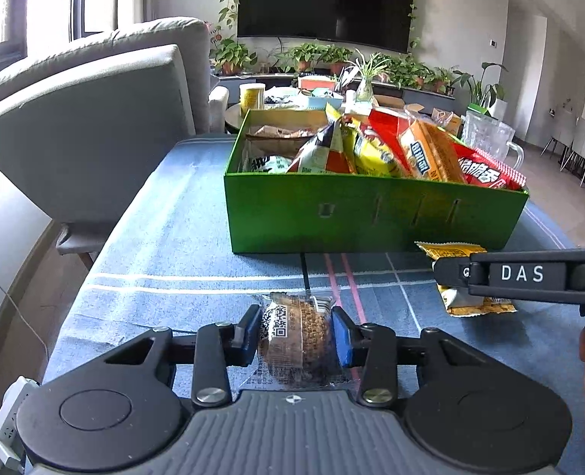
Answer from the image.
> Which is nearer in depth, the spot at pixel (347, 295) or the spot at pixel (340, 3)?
The spot at pixel (347, 295)
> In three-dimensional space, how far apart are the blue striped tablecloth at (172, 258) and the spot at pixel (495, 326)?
Roughly 235 mm
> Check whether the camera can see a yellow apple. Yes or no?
No
